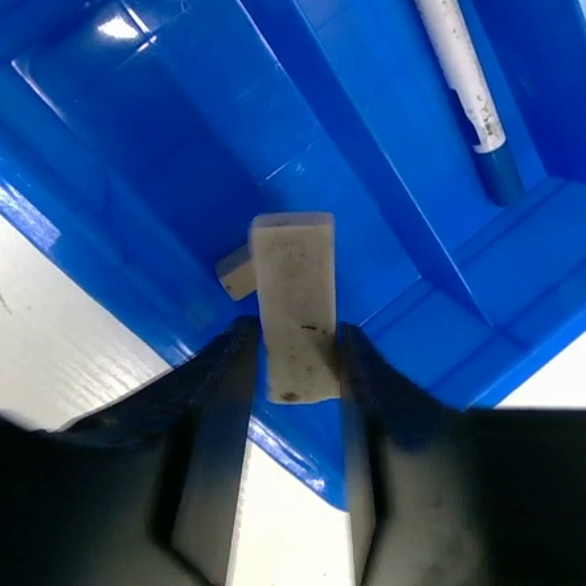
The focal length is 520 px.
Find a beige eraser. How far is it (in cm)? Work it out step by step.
Location: (291, 242)
Edges: (260, 309), (335, 306)
Span in pixels = sqrt((335 - 260)**2 + (309 - 306)**2) = 75 px
Physical span ~ 1.9 cm
Depth = focal length * physical span / span in pixels = 520 * 1.9 / 75 = 13.2 cm
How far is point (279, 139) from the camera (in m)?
0.215
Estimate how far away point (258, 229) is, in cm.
12.3
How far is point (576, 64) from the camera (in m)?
0.197
